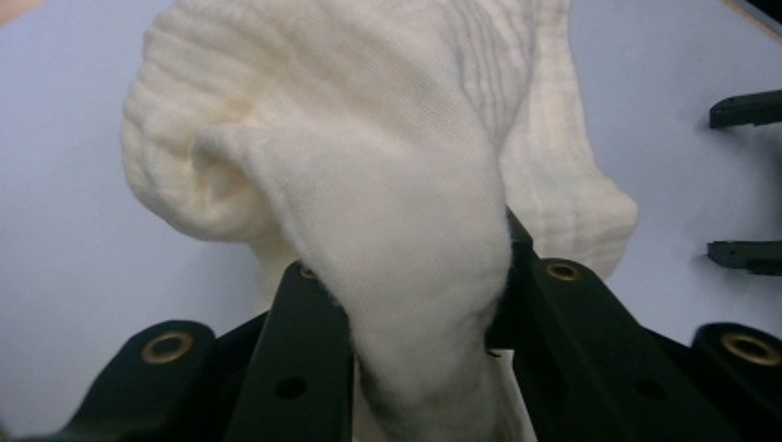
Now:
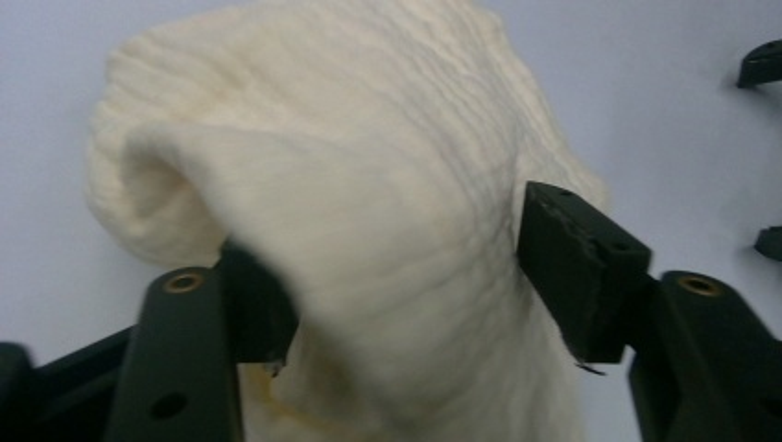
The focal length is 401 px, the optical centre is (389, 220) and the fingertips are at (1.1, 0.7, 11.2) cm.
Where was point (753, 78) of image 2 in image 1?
[719, 123]
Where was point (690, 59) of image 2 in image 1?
[672, 106]
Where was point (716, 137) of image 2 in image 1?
[687, 168]
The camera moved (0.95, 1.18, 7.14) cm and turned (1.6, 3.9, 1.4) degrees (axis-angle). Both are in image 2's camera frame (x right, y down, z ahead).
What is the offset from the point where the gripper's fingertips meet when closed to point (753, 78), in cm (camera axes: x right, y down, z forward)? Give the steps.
Match in image 1: (719, 123)
Lens distortion: small
With the camera's turn undone = (719, 123) rotated by (-1.6, -3.9, -1.4) degrees = (672, 132)
Shift in x = 672 - 753 = -81 px
Pixels from centre = 672 - 389 = 283 px
Depth = (focal length · move right - pixels from centre · move ahead) / shift = (401 · 0.95 - 283 · 7.14) / (-81) = (380.95 - 2020.62) / (-81) = -1639.67 / (-81) = 20.2 cm
Right of the camera ≈ 18.5 cm
Down from the camera ≈ -7.2 cm
Offset = (right, down, depth) - fingertips = (18.5, -7.2, 20.2) - (1.1, 0.7, 11.2) = (17.4, -7.9, 9.0) cm
If I closed now, would that point be between the fingertips? no
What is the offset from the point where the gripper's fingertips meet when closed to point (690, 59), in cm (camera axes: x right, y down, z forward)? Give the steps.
Match in image 1: (672, 106)
Lens distortion: small
With the camera's turn undone = (672, 106) rotated by (-1.6, -3.9, -1.4) degrees = (628, 116)
Shift in x = 628 - 690 = -62 px
Pixels from centre = 628 - 389 = 239 px
Depth = (focal length · move right - pixels from centre · move ahead) / shift = (401 · 0.95 - 239 · 7.14) / (-62) = (380.95 - 1706.46) / (-62) = -1325.51 / (-62) = 21.4 cm
Right of the camera ≈ 16.3 cm
Down from the camera ≈ -8.7 cm
Offset = (right, down, depth) - fingertips = (16.3, -8.7, 21.4) - (1.1, 0.7, 11.2) = (15.2, -9.4, 10.2) cm
If I closed now, would that point be between the fingertips? no
